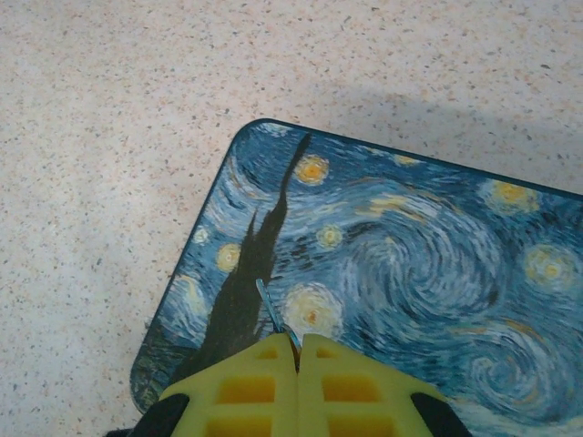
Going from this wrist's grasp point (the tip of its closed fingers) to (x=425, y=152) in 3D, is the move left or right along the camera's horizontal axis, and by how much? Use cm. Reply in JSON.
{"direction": "right", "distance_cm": 7.5}

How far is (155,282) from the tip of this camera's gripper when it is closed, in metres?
0.171

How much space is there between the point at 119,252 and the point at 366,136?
18.6 cm

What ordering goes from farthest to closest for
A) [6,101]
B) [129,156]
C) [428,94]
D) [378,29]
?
[6,101] → [129,156] → [378,29] → [428,94]

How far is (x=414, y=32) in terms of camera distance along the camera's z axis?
224 millimetres

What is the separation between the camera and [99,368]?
233 mm

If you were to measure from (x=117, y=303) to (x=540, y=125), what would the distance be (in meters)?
0.279

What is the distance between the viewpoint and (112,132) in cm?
28.2

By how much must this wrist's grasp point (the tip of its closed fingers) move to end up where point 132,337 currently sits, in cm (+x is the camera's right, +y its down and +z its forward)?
(-10.6, 4.1, 13.8)

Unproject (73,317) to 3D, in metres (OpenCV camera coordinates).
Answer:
(-0.155, 0.067, 0.250)

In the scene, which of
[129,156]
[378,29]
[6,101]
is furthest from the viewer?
[6,101]

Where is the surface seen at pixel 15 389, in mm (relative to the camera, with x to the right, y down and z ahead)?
(-196, 118, 250)

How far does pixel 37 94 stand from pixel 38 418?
0.272 metres

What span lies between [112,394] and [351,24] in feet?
0.950

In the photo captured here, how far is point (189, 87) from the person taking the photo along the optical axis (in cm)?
26.9

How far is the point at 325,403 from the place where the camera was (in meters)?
0.061

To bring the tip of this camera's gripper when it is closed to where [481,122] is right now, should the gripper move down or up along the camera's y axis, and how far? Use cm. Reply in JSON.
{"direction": "up", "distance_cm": 9.0}

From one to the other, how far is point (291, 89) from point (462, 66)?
106 mm

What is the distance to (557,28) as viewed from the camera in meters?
0.198

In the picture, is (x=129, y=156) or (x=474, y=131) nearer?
(x=474, y=131)

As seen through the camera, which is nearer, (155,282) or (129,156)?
(155,282)

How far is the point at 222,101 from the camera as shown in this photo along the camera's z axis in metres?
0.256

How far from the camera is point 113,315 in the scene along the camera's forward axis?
0.787ft

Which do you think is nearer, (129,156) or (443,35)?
(443,35)

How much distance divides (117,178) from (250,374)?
241 millimetres

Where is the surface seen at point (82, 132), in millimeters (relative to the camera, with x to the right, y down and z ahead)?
(-175, -75, 293)

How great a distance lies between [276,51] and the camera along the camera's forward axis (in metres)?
0.253
